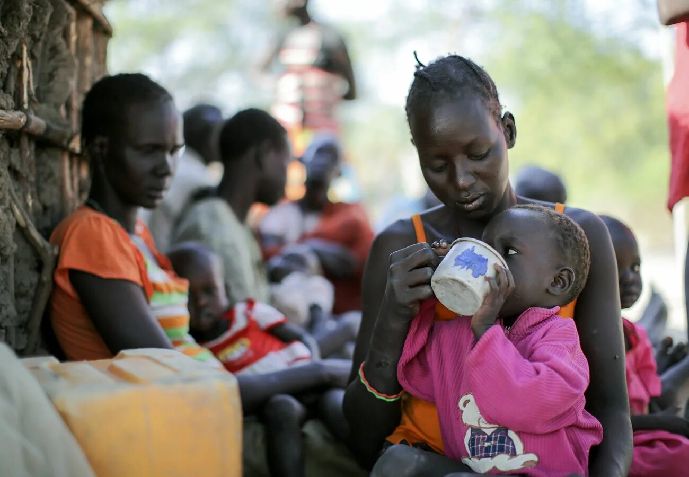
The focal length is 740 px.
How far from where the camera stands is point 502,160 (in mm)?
1921

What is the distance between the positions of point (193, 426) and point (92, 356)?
94cm

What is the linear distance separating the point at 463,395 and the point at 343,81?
10894mm

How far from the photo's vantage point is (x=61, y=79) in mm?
2566

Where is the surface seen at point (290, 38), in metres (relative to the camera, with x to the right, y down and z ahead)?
(-0.89, -3.27, 12.04)

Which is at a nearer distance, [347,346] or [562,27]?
[347,346]

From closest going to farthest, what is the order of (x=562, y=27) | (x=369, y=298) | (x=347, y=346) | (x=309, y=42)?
(x=369, y=298), (x=347, y=346), (x=309, y=42), (x=562, y=27)

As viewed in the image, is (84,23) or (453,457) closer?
(453,457)

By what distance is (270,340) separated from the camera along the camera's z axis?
3.04 metres

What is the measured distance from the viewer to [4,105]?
2139mm

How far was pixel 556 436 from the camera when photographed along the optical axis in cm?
168

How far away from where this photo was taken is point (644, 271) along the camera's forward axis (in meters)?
12.7

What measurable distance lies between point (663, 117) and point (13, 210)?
1699cm

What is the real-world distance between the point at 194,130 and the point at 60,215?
9.65ft

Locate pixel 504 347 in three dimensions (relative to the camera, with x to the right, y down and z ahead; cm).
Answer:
(36, 24, 163)

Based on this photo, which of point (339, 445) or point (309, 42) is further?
point (309, 42)

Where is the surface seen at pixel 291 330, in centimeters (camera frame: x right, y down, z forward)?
(-22, 38, 307)

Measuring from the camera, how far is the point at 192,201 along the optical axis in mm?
3990

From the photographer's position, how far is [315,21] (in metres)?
12.0

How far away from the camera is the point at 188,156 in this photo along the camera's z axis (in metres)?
5.15

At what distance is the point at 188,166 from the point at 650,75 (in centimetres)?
1430

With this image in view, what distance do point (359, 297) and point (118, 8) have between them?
59.3ft

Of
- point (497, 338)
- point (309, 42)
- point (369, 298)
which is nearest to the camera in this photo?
point (497, 338)
